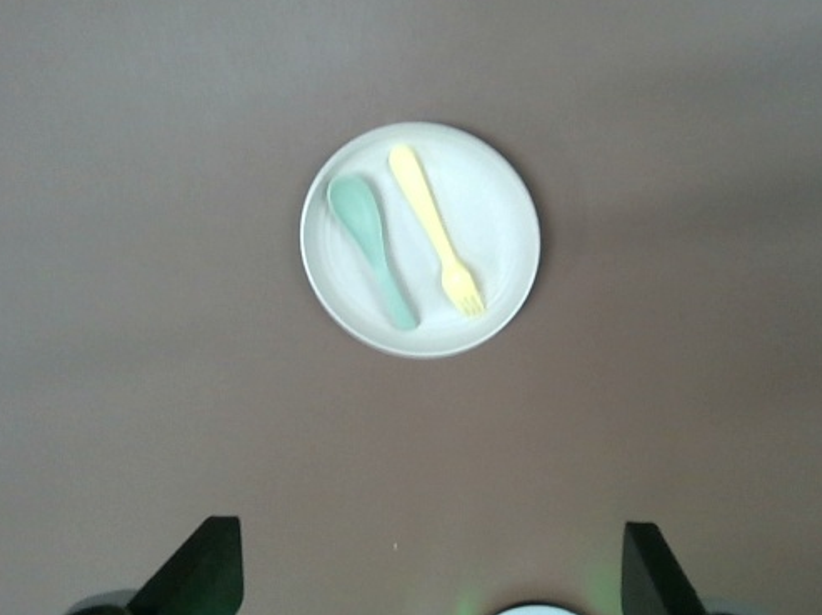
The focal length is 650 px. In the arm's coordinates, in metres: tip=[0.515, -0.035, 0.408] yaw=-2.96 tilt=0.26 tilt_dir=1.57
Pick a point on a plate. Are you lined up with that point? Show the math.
Plate: pixel (486, 204)
Spot straight below the gripper: (482, 231)
Offset right in the picture ≈ 0.003 m
Offset up in the picture ≈ 0.023 m
Picture right, in the arm's axes = (cos(yaw), sin(yaw)) = (cos(-2.96), sin(-2.96)) = (-0.984, -0.181)
Picture up, in the arm's axes = (-sin(yaw), cos(yaw)) = (0.181, -0.984)
Move = offset right × picture right + offset up × picture up = 0.003 × (-0.984, -0.181) + 0.023 × (0.181, -0.984) = (0.001, -0.023) m
Target = tip + move = (0.515, -0.035) + (0.001, -0.023) = (0.516, -0.058) m
Distance to move = √(0.001² + (-0.023)²) = 0.023 m
Lined up (within 0.02 m)? 0.023 ≥ 0.02, so no
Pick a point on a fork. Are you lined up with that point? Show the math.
Fork: pixel (459, 284)
Spot straight below the gripper: (482, 231)
Offset right in the picture ≈ -0.020 m
Offset up in the picture ≈ -0.044 m
Picture right, in the arm's axes = (cos(yaw), sin(yaw)) = (cos(-2.96), sin(-2.96)) = (-0.984, -0.181)
Picture up, in the arm's axes = (-sin(yaw), cos(yaw)) = (0.181, -0.984)
Move = offset right × picture right + offset up × picture up = -0.020 × (-0.984, -0.181) + (-0.044) × (0.181, -0.984) = (0.012, 0.047) m
Target = tip + move = (0.515, -0.035) + (0.012, 0.047) = (0.527, 0.012) m
Distance to move = √(0.012² + 0.047²) = 0.049 m
Lined up (within 0.02 m)? 0.049 ≥ 0.02, so no
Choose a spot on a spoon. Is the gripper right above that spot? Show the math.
Spoon: pixel (352, 199)
Spot straight below the gripper: (482, 231)
Offset right in the picture ≈ -0.105 m
Offset up in the picture ≈ 0.030 m
Picture right, in the arm's axes = (cos(yaw), sin(yaw)) = (cos(-2.96), sin(-2.96)) = (-0.984, -0.181)
Picture up, in the arm's axes = (-sin(yaw), cos(yaw)) = (0.181, -0.984)
Move = offset right × picture right + offset up × picture up = -0.105 × (-0.984, -0.181) + 0.030 × (0.181, -0.984) = (0.109, -0.011) m
Target = tip + move = (0.515, -0.035) + (0.109, -0.011) = (0.624, -0.046) m
Distance to move = √(0.109² + (-0.011)²) = 0.110 m
Lined up (within 0.02 m)? 0.110 ≥ 0.02, so no
